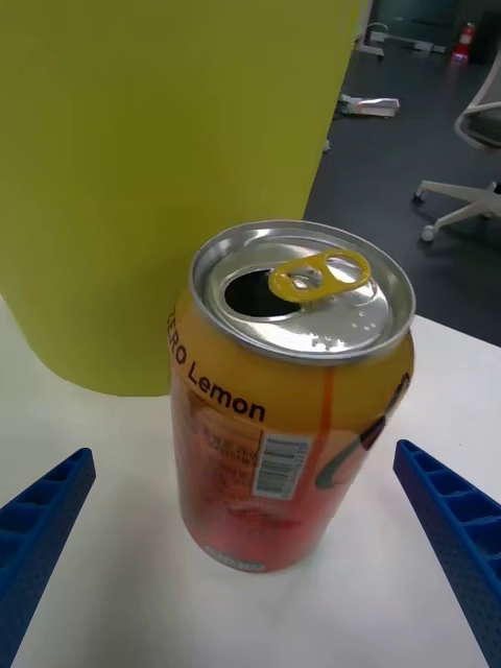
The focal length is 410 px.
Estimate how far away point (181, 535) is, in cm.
17.6
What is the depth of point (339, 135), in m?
2.63
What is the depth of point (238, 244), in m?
0.11
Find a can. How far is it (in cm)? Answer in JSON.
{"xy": [282, 367], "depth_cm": 8.6}
